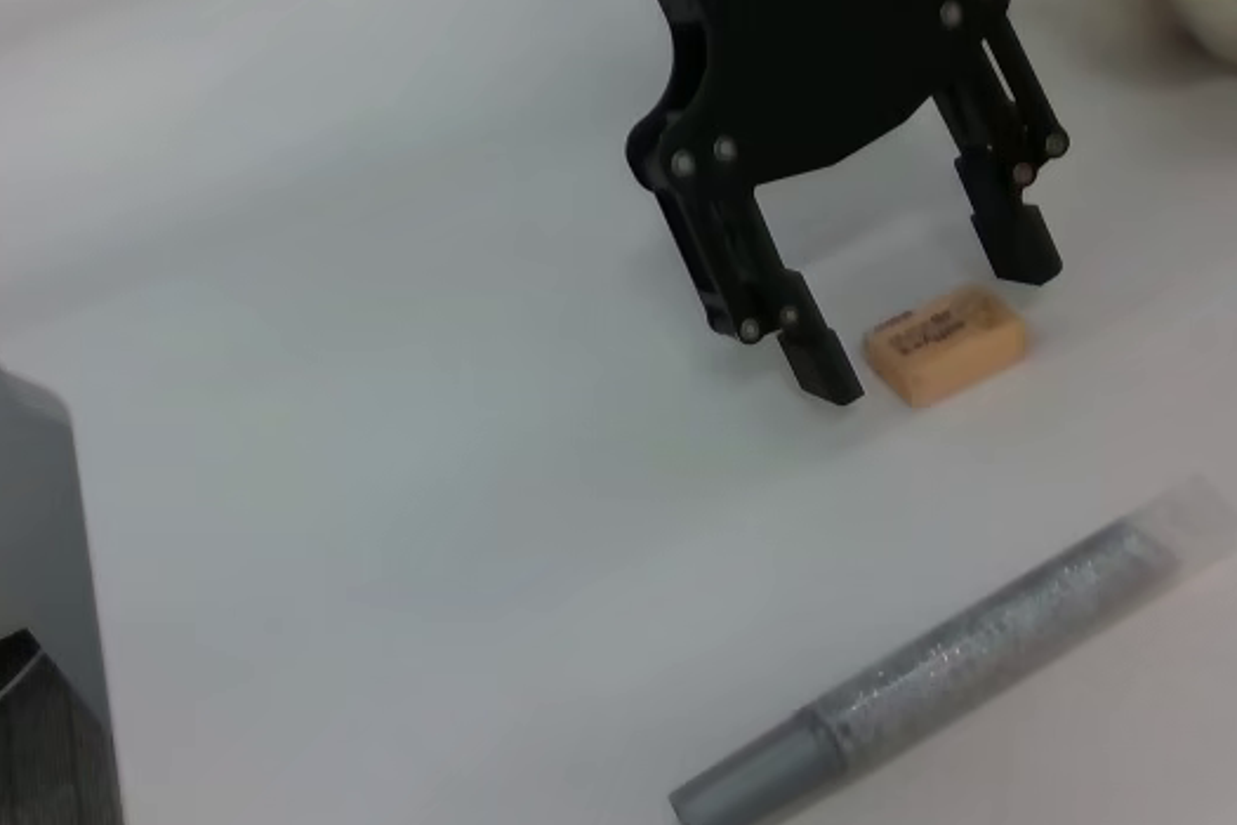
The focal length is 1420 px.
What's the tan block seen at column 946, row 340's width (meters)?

0.023 meters.

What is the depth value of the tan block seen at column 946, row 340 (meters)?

0.344 meters.

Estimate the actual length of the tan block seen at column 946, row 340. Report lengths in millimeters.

35 millimeters.

